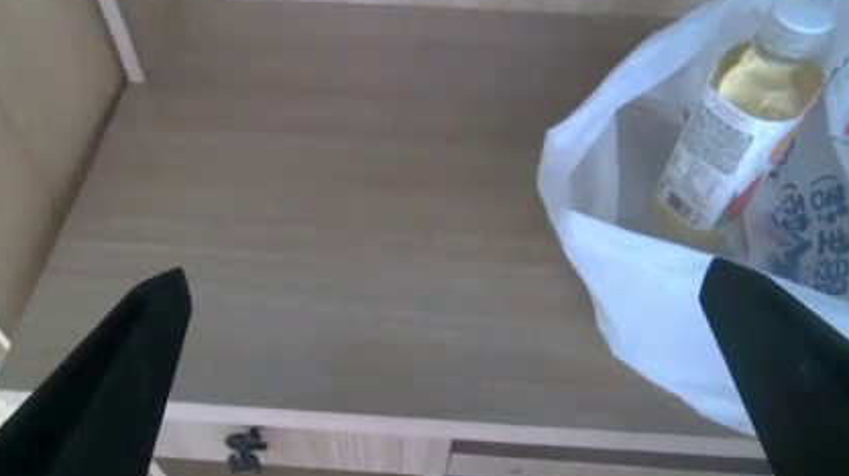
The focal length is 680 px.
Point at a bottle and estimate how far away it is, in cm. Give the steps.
Location: (768, 80)
Opposite edges: (702, 94), (785, 143)
Apparent span = √((785 − 702)² + (143 − 94)²) = 96 px
True span ≈ 6.2 cm
Depth = focal length × true span ÷ apparent span = 680 × 6.2 ÷ 96 = 43.9 cm
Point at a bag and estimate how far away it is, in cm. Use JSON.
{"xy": [835, 228], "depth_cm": 49.0}
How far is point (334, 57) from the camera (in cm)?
65.3
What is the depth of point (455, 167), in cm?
57.0
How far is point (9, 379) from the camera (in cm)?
46.1
